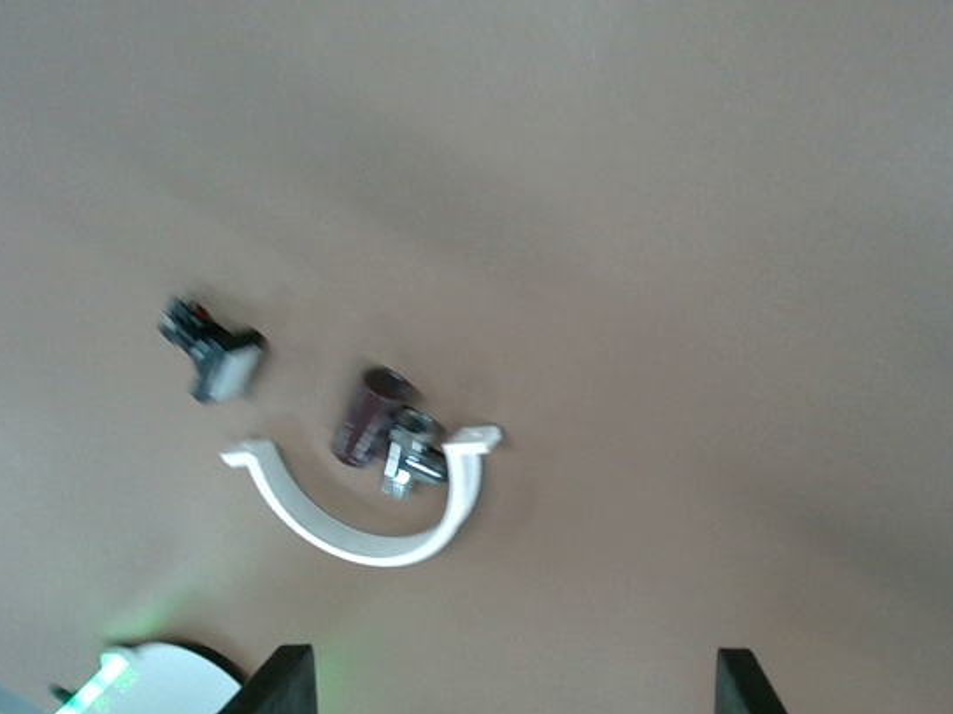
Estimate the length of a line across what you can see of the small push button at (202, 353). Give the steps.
True size: about 6.1 cm
Edge pixels: (162, 334), (252, 378)
Size in pixels = sqrt((252 - 162)^2 + (378 - 334)^2) = 100 px
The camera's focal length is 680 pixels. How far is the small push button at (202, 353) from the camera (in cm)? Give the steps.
Distance = focal length * true size / size in pixels = 680 * 6.1 / 100 = 41.5 cm
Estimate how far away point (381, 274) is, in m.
0.392
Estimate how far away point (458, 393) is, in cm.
41.3
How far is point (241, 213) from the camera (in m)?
0.399
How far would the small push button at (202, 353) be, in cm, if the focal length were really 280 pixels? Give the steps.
Distance = focal length * true size / size in pixels = 280 * 6.1 / 100 = 17.1 cm
